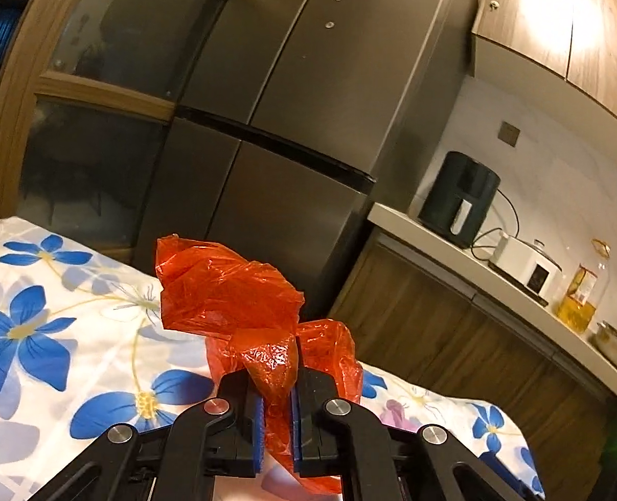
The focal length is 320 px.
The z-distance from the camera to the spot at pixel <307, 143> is 711 mm.
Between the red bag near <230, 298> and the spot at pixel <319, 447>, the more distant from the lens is the red bag near <230, 298>.
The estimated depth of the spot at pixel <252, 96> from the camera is 769 mm.
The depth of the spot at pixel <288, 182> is 740 mm.
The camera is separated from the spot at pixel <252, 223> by 793 mm.
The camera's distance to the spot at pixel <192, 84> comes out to 878 mm.
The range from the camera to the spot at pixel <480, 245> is 1080 mm.
